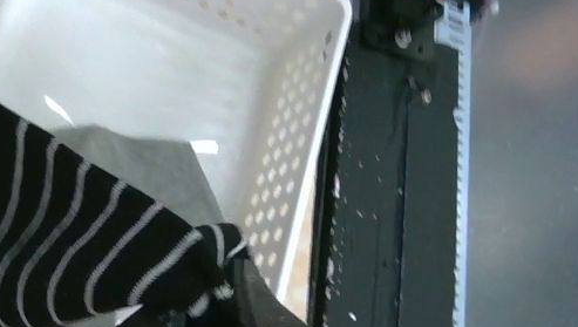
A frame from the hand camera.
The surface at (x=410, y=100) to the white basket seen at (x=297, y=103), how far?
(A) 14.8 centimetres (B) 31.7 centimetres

A

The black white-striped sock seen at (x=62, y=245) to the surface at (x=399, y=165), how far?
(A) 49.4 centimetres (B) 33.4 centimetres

B

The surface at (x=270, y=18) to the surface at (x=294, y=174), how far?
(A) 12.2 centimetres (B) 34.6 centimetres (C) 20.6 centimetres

A

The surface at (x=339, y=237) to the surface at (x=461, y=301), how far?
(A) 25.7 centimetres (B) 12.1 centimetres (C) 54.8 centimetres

B

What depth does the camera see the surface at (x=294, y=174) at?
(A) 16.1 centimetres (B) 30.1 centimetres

B

